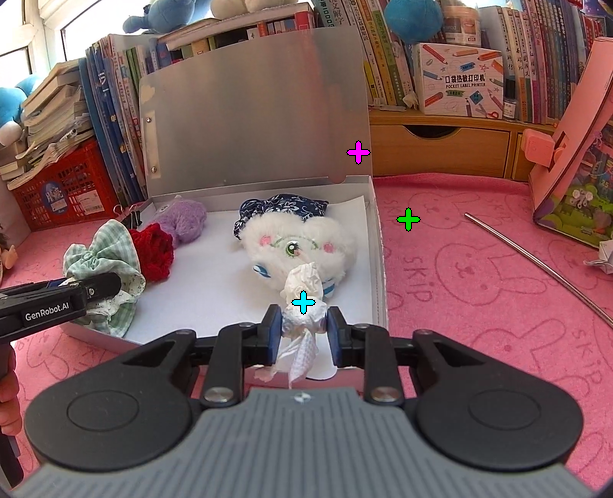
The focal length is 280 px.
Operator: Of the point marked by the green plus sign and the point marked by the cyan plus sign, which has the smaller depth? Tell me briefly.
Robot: It's the point marked by the cyan plus sign.
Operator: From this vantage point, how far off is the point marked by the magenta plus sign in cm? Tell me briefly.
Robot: 30.5 cm.
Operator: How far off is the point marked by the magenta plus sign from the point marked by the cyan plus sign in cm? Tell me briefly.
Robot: Estimated: 21.8 cm.
